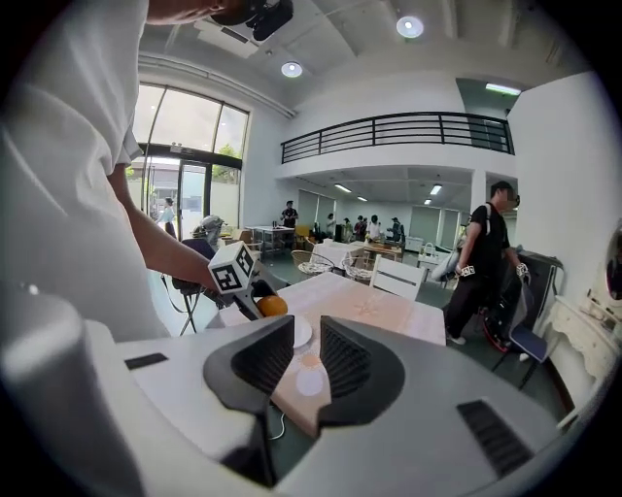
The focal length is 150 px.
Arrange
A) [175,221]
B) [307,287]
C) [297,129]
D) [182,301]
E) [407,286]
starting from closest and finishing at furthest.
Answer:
1. [307,287]
2. [407,286]
3. [182,301]
4. [175,221]
5. [297,129]

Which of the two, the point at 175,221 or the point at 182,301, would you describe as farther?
the point at 175,221

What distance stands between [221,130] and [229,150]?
2.162ft

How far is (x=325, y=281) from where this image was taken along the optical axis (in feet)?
2.71

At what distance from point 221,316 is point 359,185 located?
18.041ft

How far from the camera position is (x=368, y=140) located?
9.478 ft

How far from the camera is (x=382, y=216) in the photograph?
570.1cm

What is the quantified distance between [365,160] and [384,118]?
1.16m

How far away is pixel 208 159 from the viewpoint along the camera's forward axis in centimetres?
310.3

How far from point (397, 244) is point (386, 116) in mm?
3368

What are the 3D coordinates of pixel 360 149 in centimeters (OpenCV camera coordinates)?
(117.0, -229.0, 299.7)

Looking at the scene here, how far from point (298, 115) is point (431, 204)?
6.20 meters

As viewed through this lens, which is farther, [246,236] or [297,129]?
[297,129]

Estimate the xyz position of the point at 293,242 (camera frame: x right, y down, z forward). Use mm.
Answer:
(-509, -121, 4530)

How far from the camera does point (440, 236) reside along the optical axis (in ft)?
15.96

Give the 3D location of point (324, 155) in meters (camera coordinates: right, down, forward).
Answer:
(0.371, -2.438, 3.590)

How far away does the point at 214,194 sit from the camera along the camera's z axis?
3.54m

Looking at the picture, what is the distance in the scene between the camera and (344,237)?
555.9cm

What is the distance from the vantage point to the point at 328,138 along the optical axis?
354.9 cm

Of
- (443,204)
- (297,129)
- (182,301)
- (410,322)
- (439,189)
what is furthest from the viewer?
(443,204)

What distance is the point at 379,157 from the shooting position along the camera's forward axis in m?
2.77

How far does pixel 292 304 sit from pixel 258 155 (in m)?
4.83
